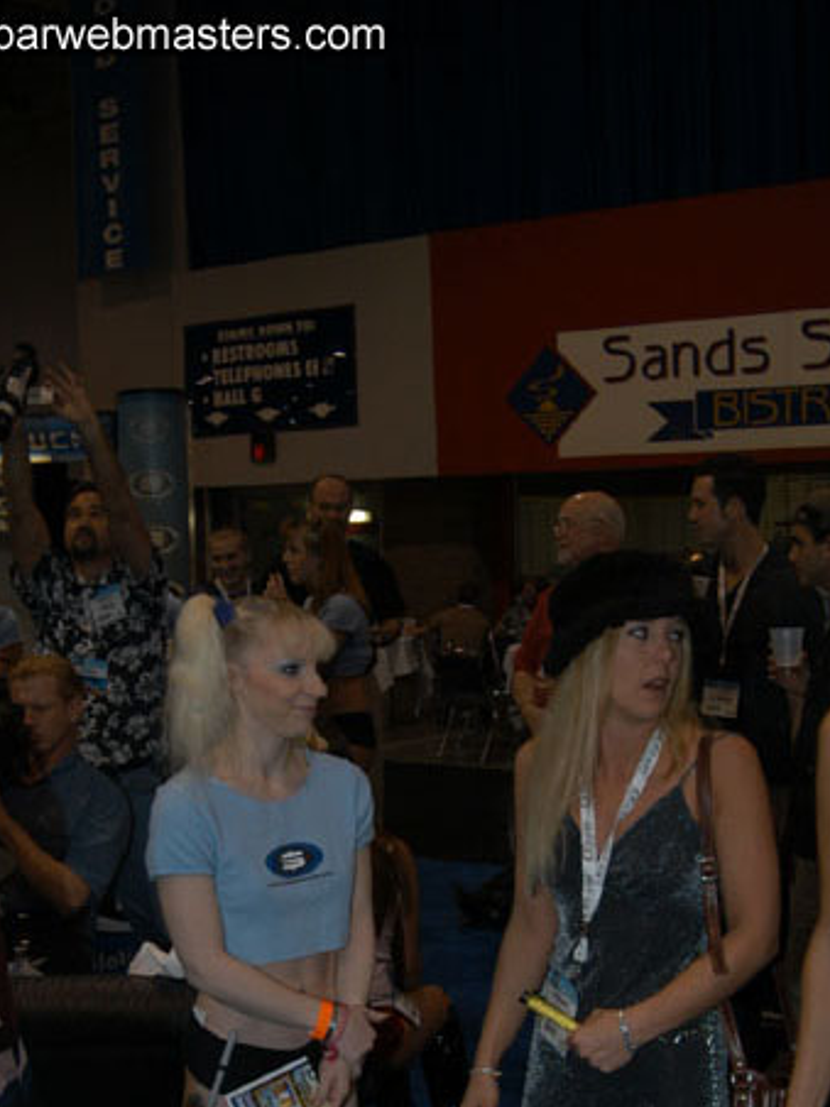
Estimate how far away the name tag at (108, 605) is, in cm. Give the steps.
Opposite edges: (102, 580), (102, 629)
True span ≈ 15.1 cm
Span in pixels = 629 − 580 = 49 px
Focal length ≈ 1660 px
Distance = focal length × true span / span in pixels = 1660 × 15.1 / 49 = 511.6 cm
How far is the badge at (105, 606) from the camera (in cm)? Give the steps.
Opposite edges: (101, 580), (101, 630)
True span ≈ 15.4 cm
Span in pixels = 630 − 580 = 50 px
Distance = focal length × true span / span in pixels = 1660 × 15.4 / 50 = 511.3 cm
